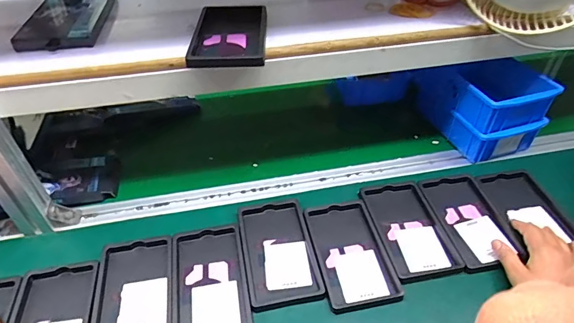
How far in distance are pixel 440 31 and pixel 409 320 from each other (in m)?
0.377

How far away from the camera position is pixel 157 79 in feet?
1.658

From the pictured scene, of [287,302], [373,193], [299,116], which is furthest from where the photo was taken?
[299,116]

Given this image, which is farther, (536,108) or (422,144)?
(422,144)

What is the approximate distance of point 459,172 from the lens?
65.0 cm

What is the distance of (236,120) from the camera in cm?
78.8

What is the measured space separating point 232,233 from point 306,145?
0.303m

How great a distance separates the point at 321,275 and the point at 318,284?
0.041ft

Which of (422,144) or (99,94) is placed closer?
(99,94)

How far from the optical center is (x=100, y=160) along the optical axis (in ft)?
2.202

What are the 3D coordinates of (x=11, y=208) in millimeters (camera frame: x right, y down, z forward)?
(-371, 63, 545)

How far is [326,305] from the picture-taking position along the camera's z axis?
1.605 ft

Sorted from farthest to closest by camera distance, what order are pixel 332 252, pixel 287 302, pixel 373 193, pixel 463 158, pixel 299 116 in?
pixel 299 116, pixel 463 158, pixel 373 193, pixel 332 252, pixel 287 302

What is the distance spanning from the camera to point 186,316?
1.600 ft

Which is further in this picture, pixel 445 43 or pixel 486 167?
pixel 486 167

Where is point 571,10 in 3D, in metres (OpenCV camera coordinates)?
(0.393, -0.208, 0.560)

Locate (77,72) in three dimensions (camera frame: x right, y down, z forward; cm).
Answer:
(-25.3, -10.7, 48.9)

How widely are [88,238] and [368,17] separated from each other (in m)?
0.522

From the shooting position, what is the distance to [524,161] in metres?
0.681

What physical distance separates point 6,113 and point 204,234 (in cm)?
29.0

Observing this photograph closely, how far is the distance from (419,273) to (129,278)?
37.7 centimetres

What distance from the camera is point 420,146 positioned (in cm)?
71.7

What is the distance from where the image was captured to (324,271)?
52.4 centimetres
